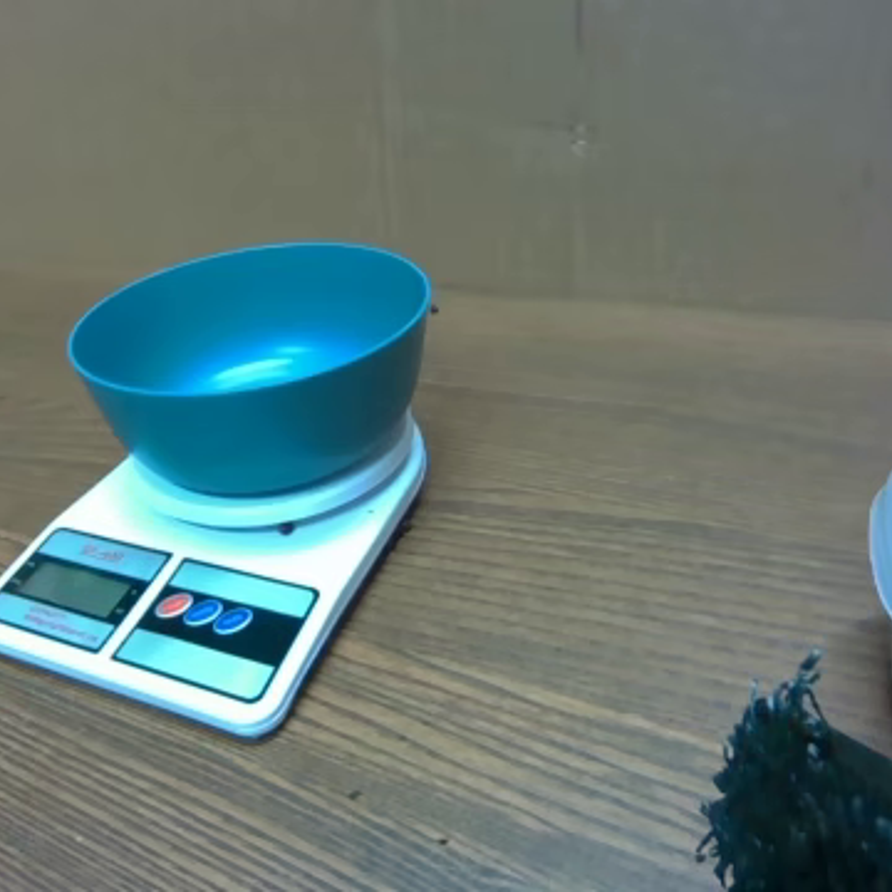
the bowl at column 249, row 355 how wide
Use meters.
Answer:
0.138 m
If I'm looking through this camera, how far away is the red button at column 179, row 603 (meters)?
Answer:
0.331 m
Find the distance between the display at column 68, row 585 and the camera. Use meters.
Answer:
0.350 m
